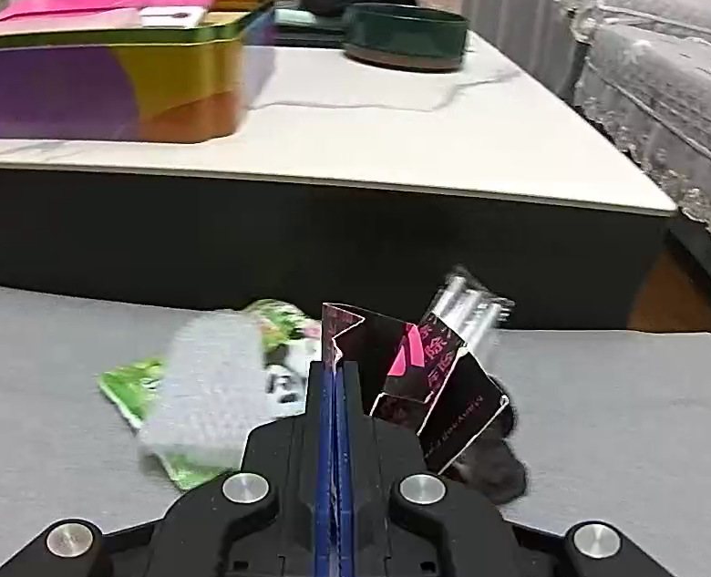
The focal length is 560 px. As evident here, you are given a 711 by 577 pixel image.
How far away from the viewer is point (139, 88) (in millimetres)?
313

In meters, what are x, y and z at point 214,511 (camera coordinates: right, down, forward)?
(-0.020, 0.032, 0.074)

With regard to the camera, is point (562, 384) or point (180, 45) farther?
point (562, 384)

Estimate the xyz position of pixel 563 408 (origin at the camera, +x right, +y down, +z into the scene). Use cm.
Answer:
(12.3, 7.3, 31.2)

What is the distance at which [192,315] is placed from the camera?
1.156 ft

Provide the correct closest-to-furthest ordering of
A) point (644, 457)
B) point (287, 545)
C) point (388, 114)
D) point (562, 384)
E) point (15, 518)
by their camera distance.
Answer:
point (287, 545) → point (15, 518) → point (644, 457) → point (562, 384) → point (388, 114)

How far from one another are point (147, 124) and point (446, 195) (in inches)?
7.50

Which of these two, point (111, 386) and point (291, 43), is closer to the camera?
point (111, 386)

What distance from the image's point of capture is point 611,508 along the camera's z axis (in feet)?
0.83

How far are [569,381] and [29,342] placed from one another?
33.9cm

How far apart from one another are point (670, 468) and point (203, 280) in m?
0.30

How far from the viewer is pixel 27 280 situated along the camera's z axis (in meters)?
0.35

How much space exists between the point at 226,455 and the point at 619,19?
169.2cm

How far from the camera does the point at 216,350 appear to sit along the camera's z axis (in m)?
0.28

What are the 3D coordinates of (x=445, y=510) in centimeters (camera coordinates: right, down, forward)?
(1.3, 3.2, 7.5)

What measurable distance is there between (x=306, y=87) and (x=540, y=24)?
188.0cm

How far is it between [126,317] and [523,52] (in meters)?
2.10

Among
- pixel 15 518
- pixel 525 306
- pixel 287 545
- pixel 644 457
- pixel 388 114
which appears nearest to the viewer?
pixel 287 545

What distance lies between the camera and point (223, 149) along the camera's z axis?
1.088 ft

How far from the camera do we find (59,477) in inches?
9.42

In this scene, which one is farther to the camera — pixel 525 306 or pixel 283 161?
pixel 525 306

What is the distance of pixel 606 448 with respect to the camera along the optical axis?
287 millimetres

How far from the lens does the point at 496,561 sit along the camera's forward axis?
0.06 metres
